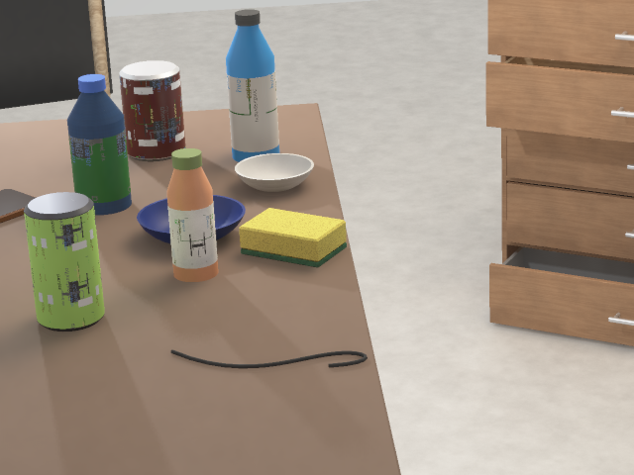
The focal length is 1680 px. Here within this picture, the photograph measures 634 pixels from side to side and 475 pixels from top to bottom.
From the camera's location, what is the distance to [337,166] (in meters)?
4.630

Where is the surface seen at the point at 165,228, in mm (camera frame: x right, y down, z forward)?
(-166, -10, 1848)

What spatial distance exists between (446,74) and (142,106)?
3436mm

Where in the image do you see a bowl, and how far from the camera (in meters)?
(274,171), 1.999 meters

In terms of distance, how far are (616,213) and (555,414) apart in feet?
1.626

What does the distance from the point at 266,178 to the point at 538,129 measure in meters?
1.502

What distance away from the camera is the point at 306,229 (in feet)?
5.759

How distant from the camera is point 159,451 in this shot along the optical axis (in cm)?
139.1

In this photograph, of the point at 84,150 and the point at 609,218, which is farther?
the point at 609,218

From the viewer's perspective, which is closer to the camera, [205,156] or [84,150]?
[84,150]

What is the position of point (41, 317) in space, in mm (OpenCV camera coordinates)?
(-266, 77, 1622)

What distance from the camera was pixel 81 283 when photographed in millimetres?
1603

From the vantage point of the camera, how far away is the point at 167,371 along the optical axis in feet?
5.018

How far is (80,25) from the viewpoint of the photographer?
3490 mm

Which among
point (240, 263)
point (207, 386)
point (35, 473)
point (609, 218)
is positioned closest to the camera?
point (35, 473)

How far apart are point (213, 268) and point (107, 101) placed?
10.85 inches

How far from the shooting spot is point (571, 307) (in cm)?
351.4

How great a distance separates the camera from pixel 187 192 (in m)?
1.684
